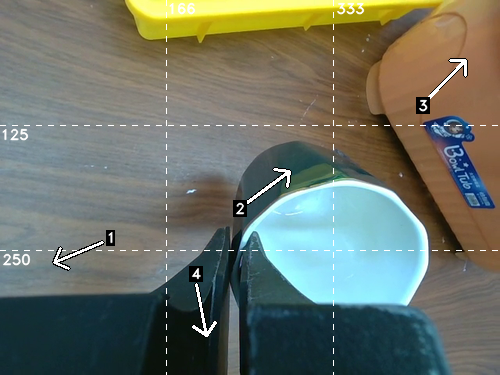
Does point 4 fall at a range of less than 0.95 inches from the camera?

no

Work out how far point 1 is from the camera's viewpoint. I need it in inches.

9.0 inches

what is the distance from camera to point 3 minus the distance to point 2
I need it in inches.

4.6 inches

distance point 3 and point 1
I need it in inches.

14.6 inches

